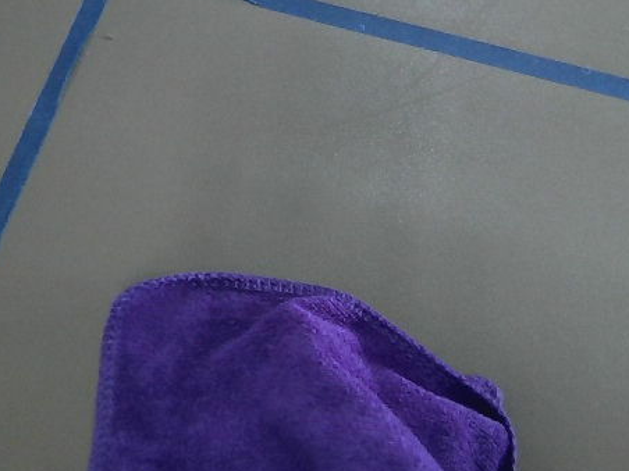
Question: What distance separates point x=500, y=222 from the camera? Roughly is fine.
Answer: Somewhere near 25 cm.

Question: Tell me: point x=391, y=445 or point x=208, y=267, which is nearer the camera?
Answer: That would be point x=391, y=445.

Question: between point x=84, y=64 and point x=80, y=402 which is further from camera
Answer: I think point x=84, y=64.

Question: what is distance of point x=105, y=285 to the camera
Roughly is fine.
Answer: Somewhere near 24 cm.

